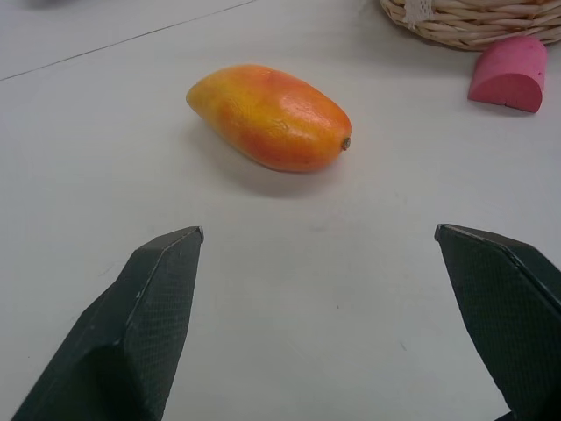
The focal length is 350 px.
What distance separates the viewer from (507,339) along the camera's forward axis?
0.07m

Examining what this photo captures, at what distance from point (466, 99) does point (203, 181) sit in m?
0.19

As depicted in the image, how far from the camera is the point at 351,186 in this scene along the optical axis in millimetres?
192

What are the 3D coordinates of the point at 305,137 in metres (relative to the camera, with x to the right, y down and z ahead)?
(0.013, -0.040, 0.185)

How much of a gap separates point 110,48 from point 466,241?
355 millimetres

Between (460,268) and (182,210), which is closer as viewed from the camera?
(460,268)

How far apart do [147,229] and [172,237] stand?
11.1 centimetres

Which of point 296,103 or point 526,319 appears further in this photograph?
point 296,103

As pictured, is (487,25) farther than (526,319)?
Yes

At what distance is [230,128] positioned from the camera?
0.20 metres

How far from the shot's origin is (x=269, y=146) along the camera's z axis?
0.19m

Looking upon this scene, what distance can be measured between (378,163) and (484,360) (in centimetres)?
13.7

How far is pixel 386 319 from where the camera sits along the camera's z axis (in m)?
0.15

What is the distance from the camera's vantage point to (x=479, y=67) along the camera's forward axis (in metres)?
0.25

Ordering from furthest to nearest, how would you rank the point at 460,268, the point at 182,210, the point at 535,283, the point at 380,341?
the point at 182,210 → the point at 380,341 → the point at 460,268 → the point at 535,283

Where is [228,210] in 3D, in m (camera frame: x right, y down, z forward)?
(-0.029, -0.001, 0.189)

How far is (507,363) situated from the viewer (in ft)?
0.23

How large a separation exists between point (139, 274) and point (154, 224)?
5.17 inches

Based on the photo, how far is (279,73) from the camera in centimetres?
20.5

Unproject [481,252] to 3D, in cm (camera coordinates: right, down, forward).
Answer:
(4.7, 0.9, 8.0)

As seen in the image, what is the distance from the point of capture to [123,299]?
61 mm

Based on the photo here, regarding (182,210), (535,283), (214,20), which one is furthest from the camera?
(214,20)

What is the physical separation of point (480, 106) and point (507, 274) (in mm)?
206
